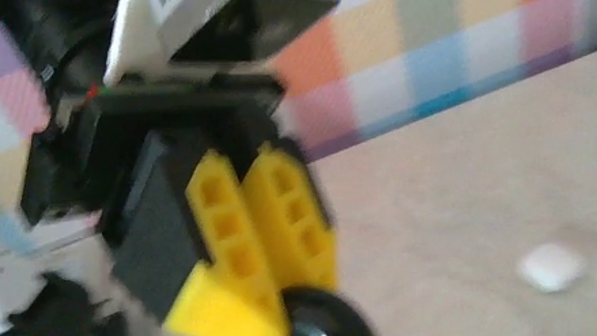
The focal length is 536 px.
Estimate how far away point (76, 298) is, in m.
0.482
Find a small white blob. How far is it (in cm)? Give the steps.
Location: (552, 266)
Edges: (530, 284), (573, 249)
Apparent size = √((573 − 530)² + (284 − 249)²) = 55 px
Physical size ≈ 5.0 cm
Distance from the camera = focal length × physical size ÷ apparent size = 536 × 5.0 ÷ 55 = 48.7 cm
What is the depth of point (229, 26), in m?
0.143
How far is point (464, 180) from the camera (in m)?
0.622
